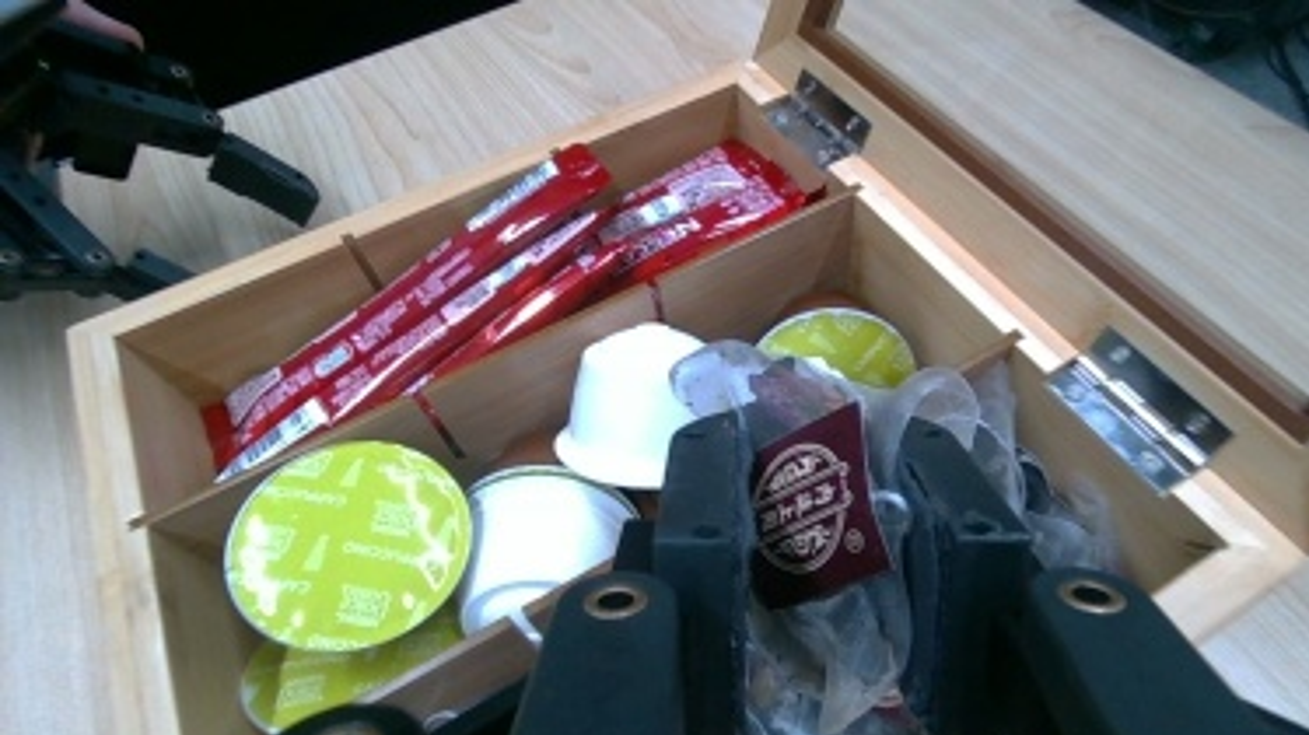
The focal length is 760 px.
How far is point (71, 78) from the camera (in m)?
0.272
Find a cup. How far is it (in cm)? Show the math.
Location: (624, 418)
Endpoints: (607, 479), (657, 323)
Size in pixels = sqrt((657 - 607)**2 + (479 - 323)**2) = 164 px
Physical size ~ 4.3 cm
Distance from the camera = focal length * physical size / size in pixels = 760 * 4.3 / 164 = 19.9 cm
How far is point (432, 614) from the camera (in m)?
0.190
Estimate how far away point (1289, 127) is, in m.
0.345
